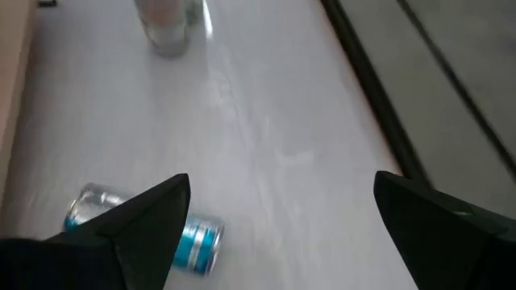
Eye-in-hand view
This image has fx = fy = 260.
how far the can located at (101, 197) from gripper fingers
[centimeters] roughly 19.5 centimeters
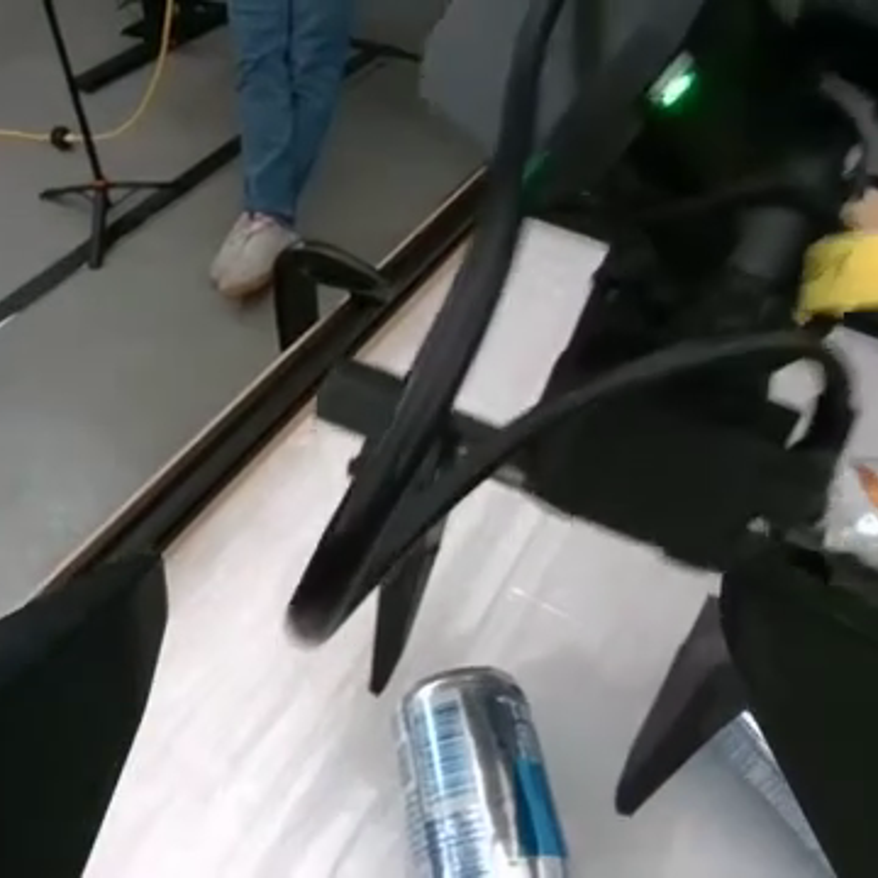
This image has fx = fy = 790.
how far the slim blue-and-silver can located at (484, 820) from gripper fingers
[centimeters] roughly 17.3 centimeters
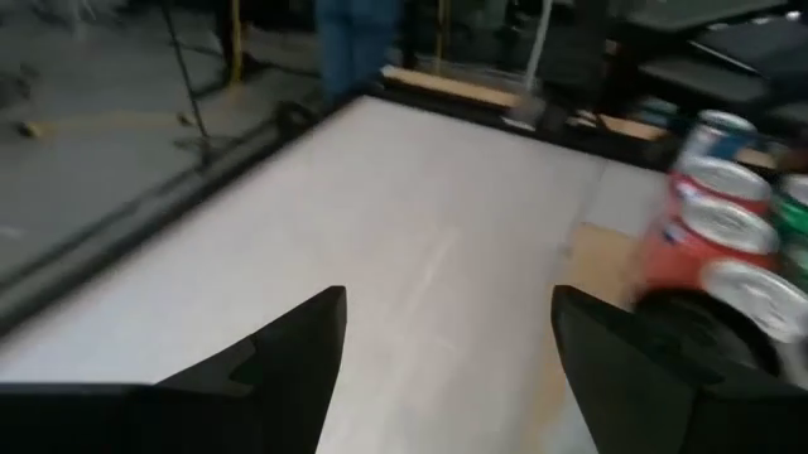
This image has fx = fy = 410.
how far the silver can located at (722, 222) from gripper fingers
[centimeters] roughly 25.6 centimeters
